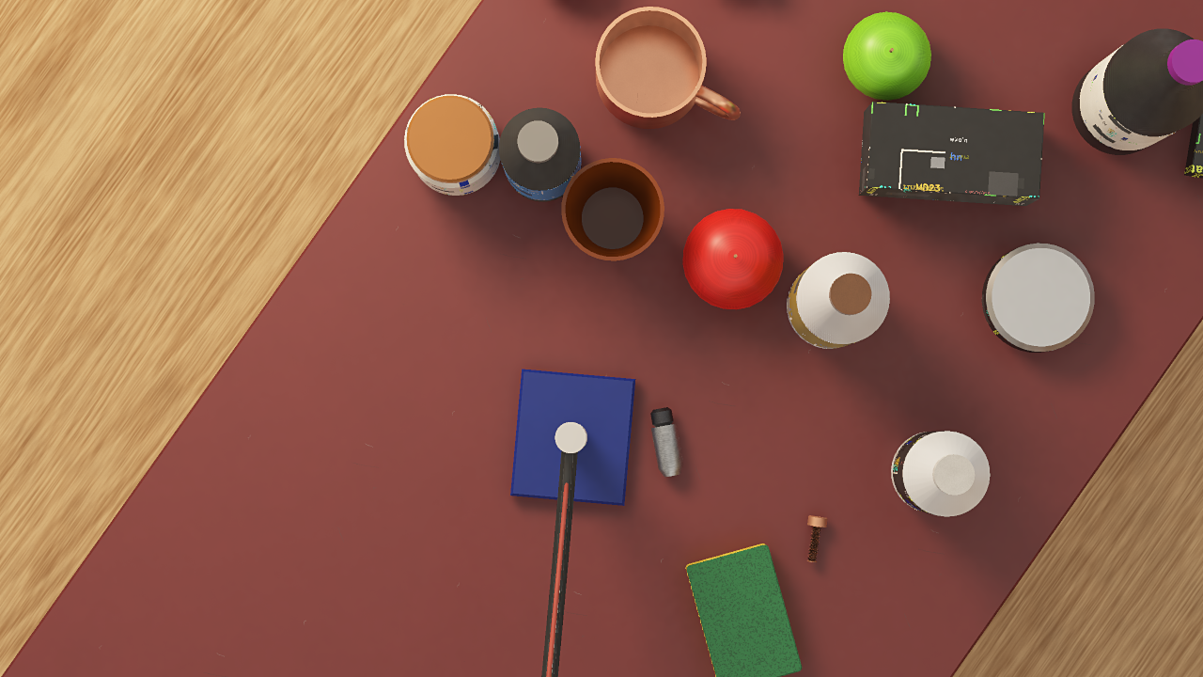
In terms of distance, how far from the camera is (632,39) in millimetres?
2396

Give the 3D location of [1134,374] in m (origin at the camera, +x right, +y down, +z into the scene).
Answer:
(0.422, 0.029, 2.391)

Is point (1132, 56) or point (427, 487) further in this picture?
point (427, 487)

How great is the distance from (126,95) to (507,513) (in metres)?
0.841

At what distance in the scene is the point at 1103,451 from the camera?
2390 mm

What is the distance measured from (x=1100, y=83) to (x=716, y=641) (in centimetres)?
52.1

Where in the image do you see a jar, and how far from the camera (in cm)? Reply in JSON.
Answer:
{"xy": [453, 145], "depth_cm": 229.8}

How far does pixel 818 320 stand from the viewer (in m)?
2.235

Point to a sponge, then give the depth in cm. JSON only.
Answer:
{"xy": [743, 614], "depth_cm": 235.4}

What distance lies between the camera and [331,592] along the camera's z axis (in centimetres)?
238.6

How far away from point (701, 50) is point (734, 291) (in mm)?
186

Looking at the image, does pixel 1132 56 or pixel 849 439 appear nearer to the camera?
pixel 1132 56

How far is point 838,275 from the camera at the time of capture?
7.266ft

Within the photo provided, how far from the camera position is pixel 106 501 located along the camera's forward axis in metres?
3.008

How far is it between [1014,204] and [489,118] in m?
0.423

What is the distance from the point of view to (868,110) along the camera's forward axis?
2349 millimetres

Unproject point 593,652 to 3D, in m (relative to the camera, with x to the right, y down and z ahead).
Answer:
(-0.006, 0.247, 2.385)

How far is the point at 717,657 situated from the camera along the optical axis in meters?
2.353
